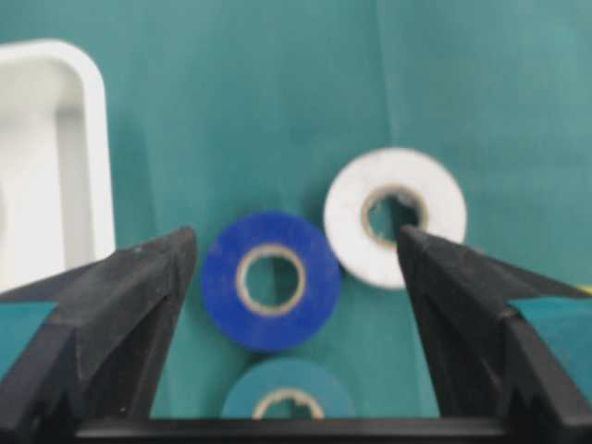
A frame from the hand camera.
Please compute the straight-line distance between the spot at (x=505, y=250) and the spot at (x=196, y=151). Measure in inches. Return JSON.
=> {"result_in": 7.3}
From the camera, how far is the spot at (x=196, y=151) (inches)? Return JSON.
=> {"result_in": 13.6}
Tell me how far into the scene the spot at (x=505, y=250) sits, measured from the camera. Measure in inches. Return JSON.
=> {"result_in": 13.1}
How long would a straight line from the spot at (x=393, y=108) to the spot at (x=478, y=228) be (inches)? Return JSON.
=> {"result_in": 3.4}
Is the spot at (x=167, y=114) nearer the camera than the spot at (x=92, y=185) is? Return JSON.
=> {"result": false}
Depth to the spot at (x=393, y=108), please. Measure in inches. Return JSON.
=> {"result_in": 13.7}
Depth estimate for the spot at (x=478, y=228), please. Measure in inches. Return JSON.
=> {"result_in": 13.2}
